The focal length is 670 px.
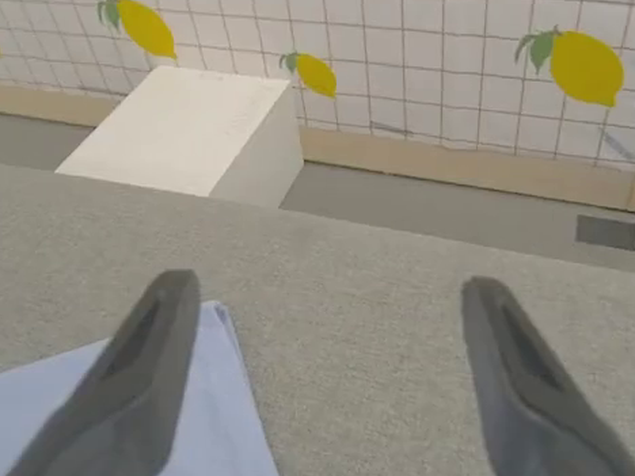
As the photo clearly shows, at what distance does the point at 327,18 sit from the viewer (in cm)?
83.1

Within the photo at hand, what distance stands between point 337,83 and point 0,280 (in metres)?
0.601

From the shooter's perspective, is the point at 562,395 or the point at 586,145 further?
the point at 586,145

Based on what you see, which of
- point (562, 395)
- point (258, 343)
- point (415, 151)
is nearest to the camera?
point (562, 395)

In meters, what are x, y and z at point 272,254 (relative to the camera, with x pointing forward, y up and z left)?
(0.378, -0.009, 0.025)

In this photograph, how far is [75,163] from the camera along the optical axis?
841mm

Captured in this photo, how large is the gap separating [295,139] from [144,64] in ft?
0.850

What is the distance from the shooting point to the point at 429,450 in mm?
275

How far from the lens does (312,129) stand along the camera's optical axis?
0.967 meters

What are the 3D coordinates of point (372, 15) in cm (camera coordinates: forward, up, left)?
(80.5, 26.9, -6.8)

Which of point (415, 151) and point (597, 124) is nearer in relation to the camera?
point (597, 124)

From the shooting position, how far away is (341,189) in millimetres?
973

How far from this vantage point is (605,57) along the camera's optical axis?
0.734 meters

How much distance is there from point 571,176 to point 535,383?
0.829 m

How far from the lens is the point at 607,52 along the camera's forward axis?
0.729 m

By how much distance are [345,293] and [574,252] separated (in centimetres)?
55.9

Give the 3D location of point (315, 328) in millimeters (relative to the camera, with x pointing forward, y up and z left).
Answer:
(331, -45, 0)

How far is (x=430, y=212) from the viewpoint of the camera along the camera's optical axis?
912 mm

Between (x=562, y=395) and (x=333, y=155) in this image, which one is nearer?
(x=562, y=395)

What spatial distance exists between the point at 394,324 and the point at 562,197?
0.631 metres

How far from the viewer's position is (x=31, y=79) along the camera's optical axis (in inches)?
44.16

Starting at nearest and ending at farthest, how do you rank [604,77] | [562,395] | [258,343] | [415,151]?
[562,395], [258,343], [604,77], [415,151]

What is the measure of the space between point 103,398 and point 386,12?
0.779 metres
